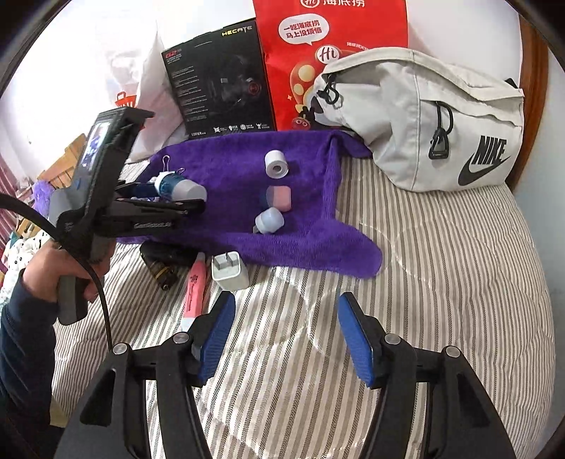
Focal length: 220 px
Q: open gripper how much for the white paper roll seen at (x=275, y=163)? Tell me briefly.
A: 1.1 in or so.
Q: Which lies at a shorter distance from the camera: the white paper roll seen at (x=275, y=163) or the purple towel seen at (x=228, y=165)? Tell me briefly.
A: Looks like the white paper roll.
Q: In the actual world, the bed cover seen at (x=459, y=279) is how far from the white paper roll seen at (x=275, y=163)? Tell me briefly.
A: The distance is about 10.0 in.
